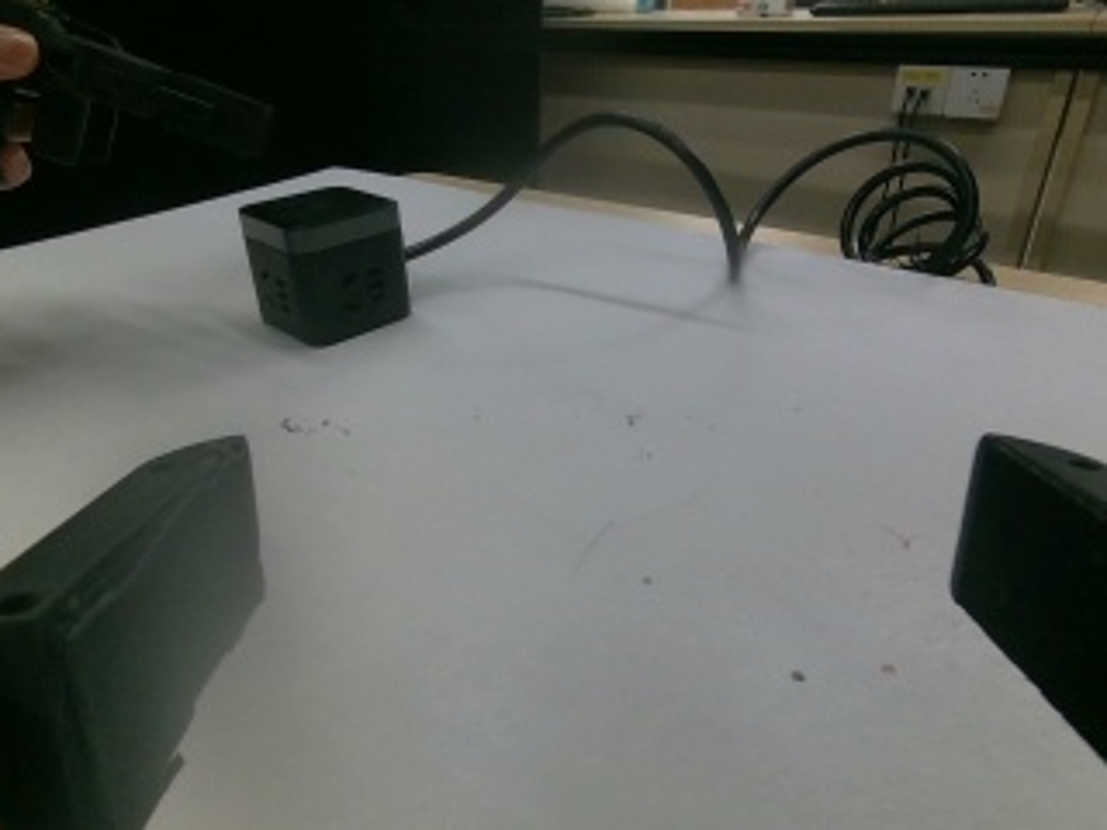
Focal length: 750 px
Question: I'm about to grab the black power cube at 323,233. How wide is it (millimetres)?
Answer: 74 millimeters

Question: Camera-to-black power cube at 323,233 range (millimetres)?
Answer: 327 millimeters

